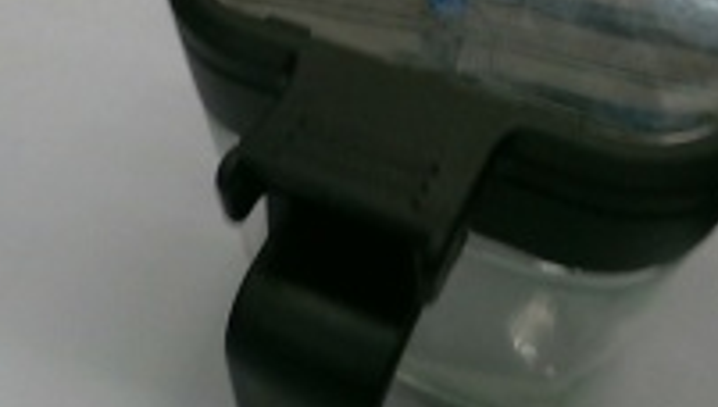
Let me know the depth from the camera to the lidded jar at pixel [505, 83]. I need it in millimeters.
84 millimeters
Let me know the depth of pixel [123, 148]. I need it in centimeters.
18.4 centimeters
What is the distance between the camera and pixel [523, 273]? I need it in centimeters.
9.8 centimeters
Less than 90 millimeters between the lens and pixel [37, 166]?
No
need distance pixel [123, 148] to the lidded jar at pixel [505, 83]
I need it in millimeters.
123 millimeters
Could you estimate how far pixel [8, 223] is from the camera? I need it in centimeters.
17.4 centimeters
